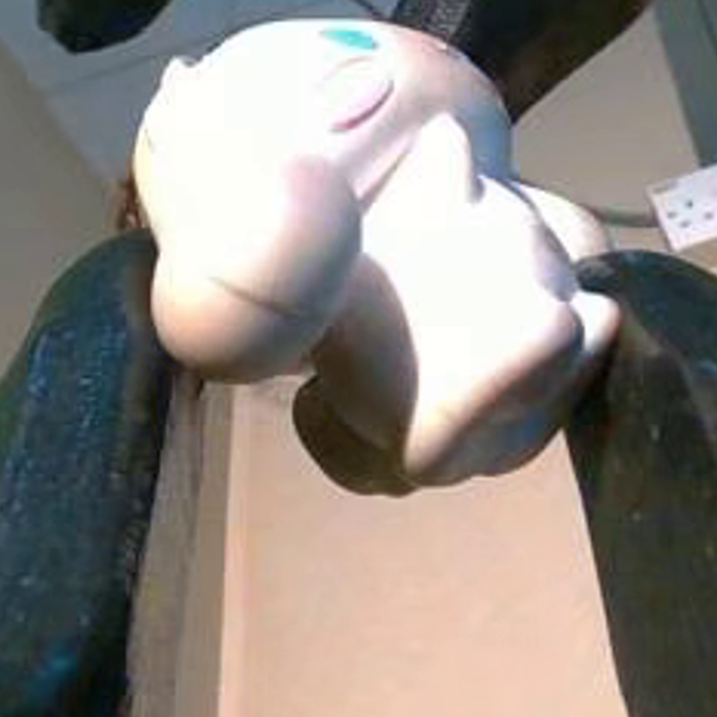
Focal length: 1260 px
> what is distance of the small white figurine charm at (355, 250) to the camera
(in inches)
3.3
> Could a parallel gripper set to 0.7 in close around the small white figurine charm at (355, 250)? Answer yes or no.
No
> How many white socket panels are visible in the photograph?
There is one white socket panel visible.
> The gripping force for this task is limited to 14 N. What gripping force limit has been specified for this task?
14 N
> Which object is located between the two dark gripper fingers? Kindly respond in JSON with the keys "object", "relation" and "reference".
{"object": "pale figurine-like object", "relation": "between", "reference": "two dark gripper fingers"}
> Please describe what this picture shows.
A pale, rounded figurine-like object with a small green mark is seen close up between the dark fingers of a gripper, with a light brown surface and a white socket panel visible beyond it.
